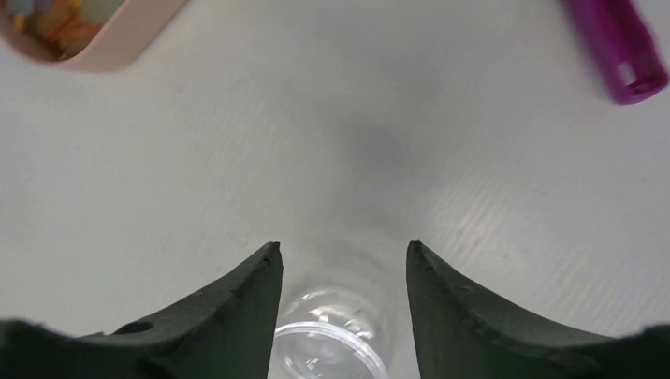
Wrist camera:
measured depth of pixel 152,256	27.2 centimetres
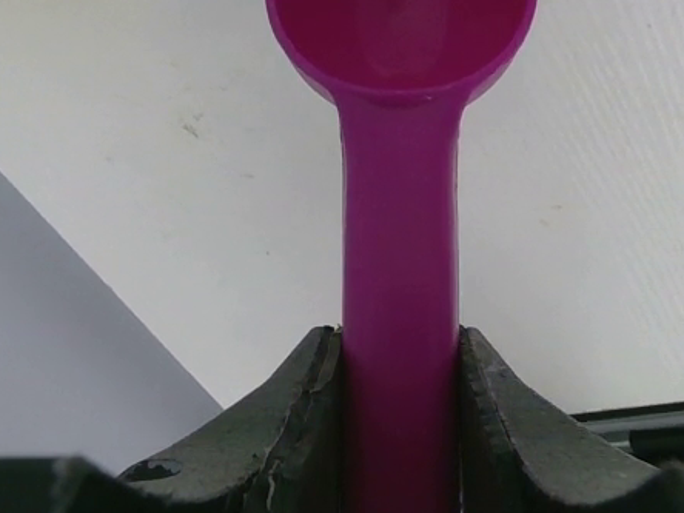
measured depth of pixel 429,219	12.7 centimetres
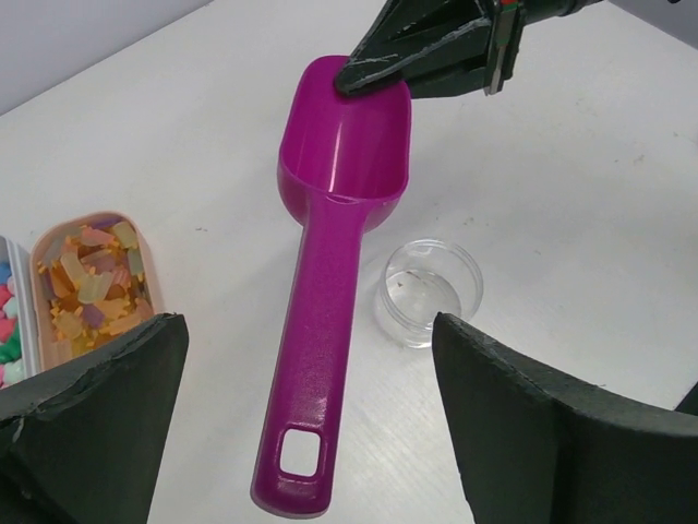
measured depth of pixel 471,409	11.1 centimetres
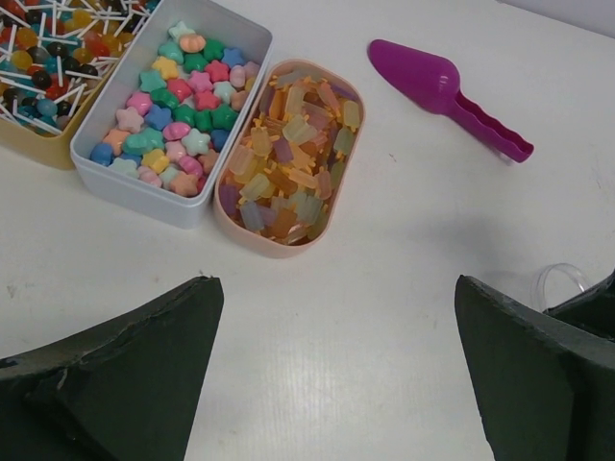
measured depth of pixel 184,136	37.0 centimetres
